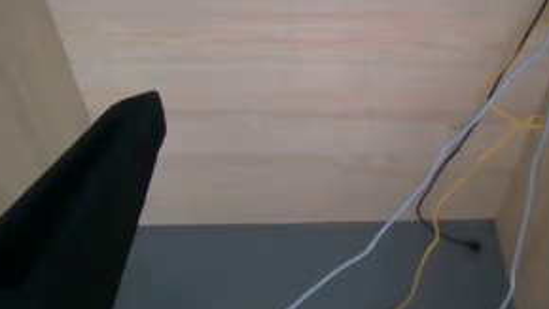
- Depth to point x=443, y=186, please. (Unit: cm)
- ~114.1cm
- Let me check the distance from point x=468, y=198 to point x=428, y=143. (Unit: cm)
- ~18.6cm
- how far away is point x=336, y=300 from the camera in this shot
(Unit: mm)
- ~1138mm
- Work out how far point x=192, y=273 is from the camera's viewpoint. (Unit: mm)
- ~1185mm
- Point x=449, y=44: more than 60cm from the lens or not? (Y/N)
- Y
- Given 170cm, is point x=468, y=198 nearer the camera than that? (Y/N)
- Y
